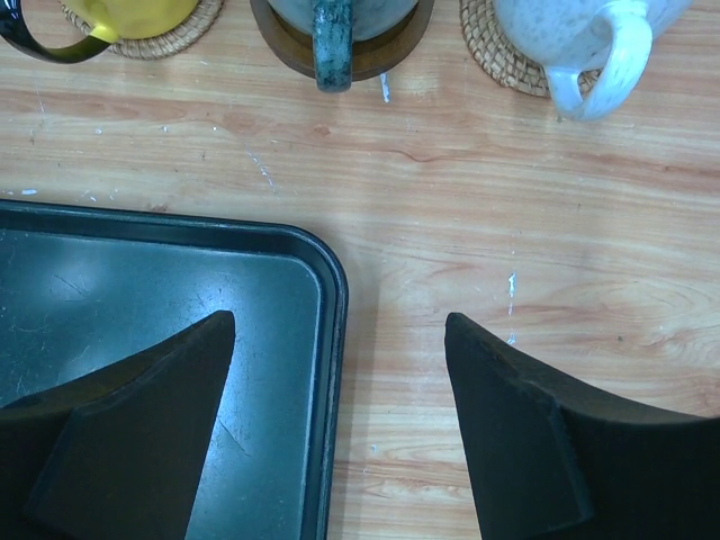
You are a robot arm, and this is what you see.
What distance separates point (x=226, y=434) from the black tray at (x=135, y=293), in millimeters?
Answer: 97 millimeters
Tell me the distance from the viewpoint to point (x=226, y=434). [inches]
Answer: 9.8 inches
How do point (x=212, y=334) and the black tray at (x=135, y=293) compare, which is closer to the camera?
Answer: point (x=212, y=334)
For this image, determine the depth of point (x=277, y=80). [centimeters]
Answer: 25.9 centimeters
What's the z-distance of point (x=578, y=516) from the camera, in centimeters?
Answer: 6.5 centimeters
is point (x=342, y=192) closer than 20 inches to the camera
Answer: yes
